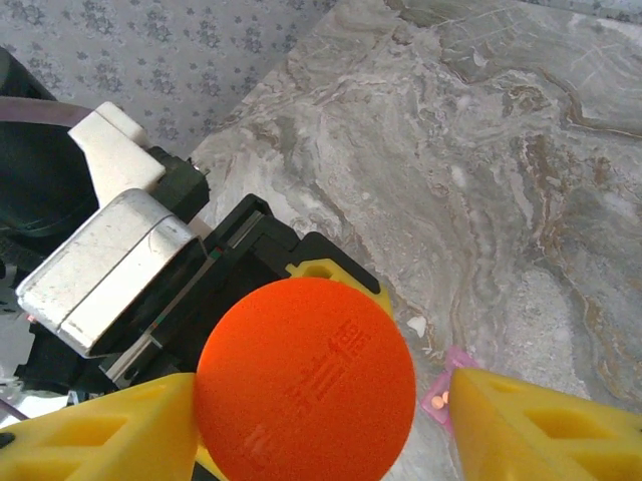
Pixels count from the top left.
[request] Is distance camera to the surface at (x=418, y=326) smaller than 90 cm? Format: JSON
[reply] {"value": true}
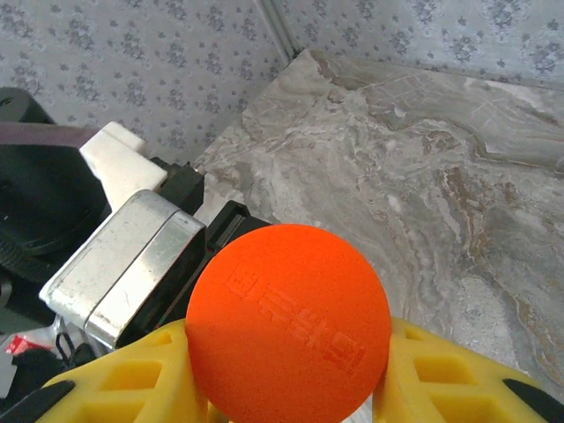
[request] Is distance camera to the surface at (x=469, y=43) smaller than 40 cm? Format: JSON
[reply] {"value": false}
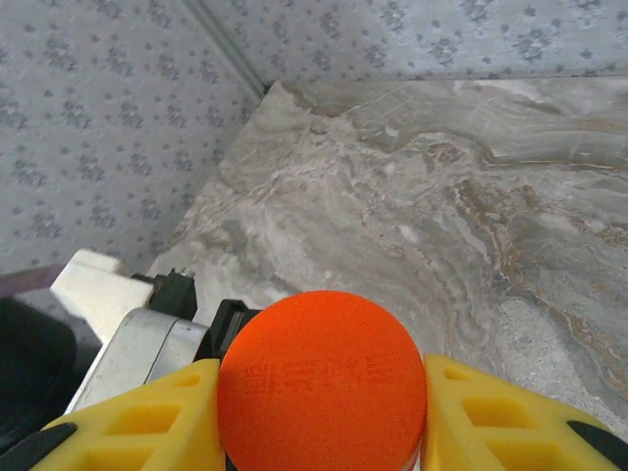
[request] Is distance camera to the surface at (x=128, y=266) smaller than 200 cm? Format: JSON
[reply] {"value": true}
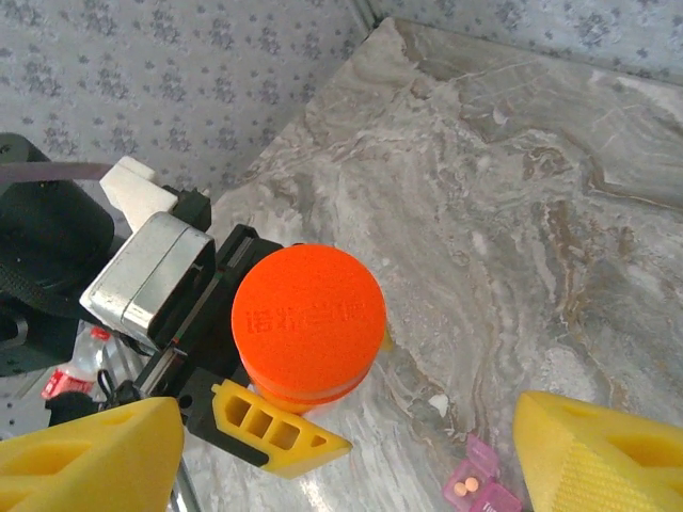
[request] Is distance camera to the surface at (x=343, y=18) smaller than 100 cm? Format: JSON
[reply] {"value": true}
